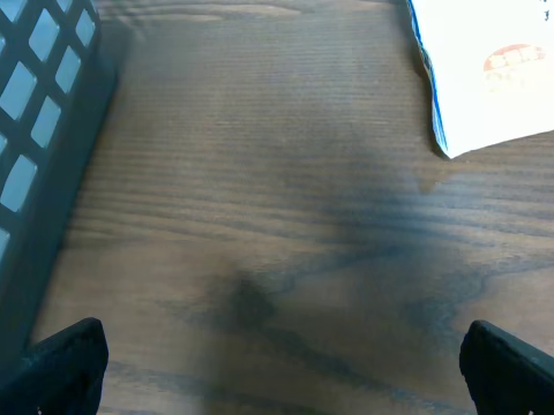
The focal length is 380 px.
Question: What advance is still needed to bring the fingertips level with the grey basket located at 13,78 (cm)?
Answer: 9.9

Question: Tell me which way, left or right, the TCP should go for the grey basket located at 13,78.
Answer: left

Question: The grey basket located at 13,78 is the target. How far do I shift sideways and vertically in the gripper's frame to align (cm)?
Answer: left 11.6, up 5.2

